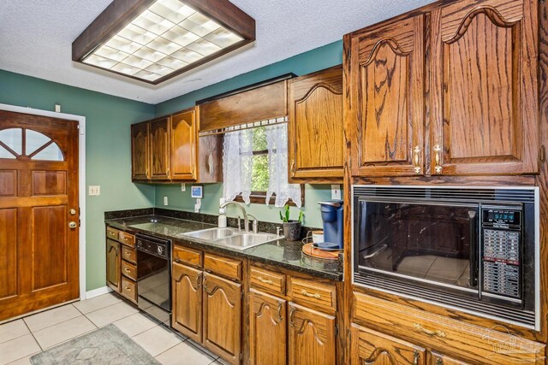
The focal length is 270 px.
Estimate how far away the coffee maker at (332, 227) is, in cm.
185.3
